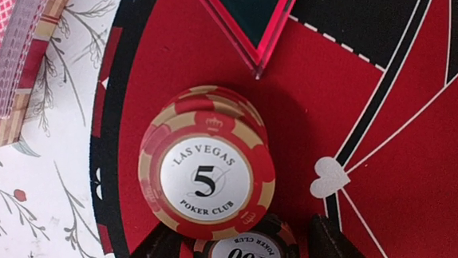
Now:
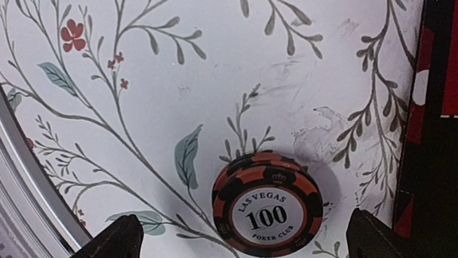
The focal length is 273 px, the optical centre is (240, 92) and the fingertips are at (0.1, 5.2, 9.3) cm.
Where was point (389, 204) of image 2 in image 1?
out of view
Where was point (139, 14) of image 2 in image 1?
out of view
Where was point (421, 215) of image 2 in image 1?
out of view
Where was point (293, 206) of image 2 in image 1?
out of view
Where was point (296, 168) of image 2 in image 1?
out of view
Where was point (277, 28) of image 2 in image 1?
[24, 221]
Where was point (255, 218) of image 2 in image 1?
out of view
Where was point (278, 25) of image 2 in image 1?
[24, 220]
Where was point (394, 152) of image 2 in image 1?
out of view
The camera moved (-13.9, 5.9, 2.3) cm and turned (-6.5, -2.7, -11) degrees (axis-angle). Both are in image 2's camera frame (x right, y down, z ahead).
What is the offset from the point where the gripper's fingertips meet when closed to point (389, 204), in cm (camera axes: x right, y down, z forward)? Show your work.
Match in image 1: out of view, so can't triangulate
Estimated depth ≈ 10.0 cm
Right of the camera ≈ 6.5 cm
Down from the camera ≈ 4.9 cm
Offset = (right, down, depth) - fingertips = (6.5, 4.9, 10.0) - (0.1, 5.2, 9.3) = (6.4, -0.3, 0.7) cm
Between the fingers? no
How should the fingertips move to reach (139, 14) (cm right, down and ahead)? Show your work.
Match in image 1: out of view, so can't triangulate
Estimated depth ≈ 10.2 cm
Right of the camera ≈ -4.1 cm
Down from the camera ≈ -3.1 cm
Offset = (right, down, depth) - fingertips = (-4.1, -3.1, 10.2) - (0.1, 5.2, 9.3) = (-4.2, -8.3, 0.9) cm
Between the fingers? no
